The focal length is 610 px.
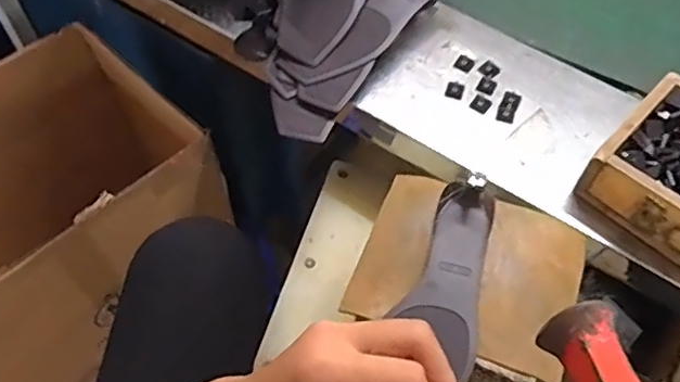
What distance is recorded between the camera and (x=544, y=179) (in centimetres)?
62.0

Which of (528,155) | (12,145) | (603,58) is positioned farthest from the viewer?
(12,145)

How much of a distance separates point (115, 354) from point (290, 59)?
35.3cm

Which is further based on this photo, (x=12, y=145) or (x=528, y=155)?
(x=12, y=145)

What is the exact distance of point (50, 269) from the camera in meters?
0.739

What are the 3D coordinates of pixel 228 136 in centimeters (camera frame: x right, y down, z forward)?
(-20.5, -9.9, 115.6)

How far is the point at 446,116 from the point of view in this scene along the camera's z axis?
0.658m

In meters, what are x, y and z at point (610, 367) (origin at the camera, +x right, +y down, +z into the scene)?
(0.113, 0.074, 0.247)

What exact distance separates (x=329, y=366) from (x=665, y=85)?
49.4 cm

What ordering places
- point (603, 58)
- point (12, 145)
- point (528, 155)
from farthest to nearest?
1. point (12, 145)
2. point (603, 58)
3. point (528, 155)

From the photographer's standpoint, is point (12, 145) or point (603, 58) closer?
point (603, 58)

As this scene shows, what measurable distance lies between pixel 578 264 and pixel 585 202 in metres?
0.091

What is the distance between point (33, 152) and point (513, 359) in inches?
33.30

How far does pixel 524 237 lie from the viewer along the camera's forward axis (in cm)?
53.5

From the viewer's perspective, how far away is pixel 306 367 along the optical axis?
291mm

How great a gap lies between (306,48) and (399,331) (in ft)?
1.446

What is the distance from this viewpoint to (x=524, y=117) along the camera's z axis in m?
0.654

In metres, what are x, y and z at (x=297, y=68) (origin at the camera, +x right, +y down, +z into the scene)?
(-0.044, -0.130, 0.672)

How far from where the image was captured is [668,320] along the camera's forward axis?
3.690 feet

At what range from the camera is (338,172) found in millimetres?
753

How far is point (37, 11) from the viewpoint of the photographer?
991 mm

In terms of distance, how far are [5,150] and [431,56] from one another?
67.9 cm
